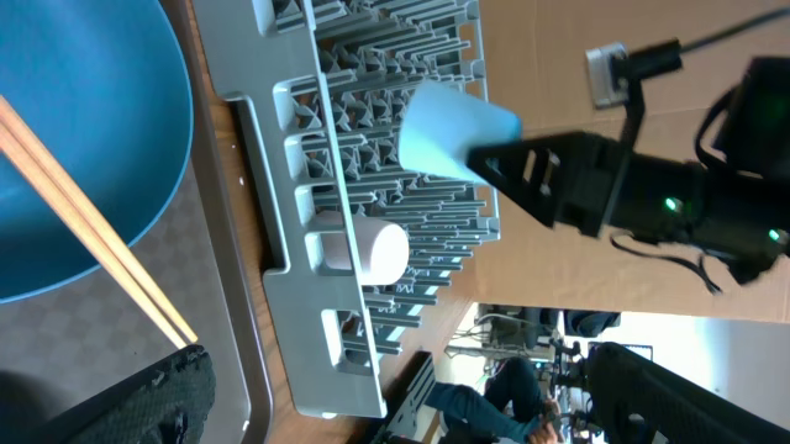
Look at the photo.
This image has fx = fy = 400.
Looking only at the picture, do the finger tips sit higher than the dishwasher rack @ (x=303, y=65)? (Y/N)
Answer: N.
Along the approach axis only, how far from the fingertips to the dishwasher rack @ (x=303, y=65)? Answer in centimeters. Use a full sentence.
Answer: The fingertips would draw level with the dishwasher rack @ (x=303, y=65) after a forward move of 23.6 centimeters.
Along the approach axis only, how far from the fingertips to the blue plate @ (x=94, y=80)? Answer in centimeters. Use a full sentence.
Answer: The fingertips would draw level with the blue plate @ (x=94, y=80) after a forward move of 17.7 centimeters.
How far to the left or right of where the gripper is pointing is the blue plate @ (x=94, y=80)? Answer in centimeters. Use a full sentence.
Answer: The lateral offset of the blue plate @ (x=94, y=80) from the gripper fingertips is 17.9 centimeters to the left.
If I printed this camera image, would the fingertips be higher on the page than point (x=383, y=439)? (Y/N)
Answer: Y.
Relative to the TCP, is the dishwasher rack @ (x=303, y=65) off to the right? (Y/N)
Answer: N
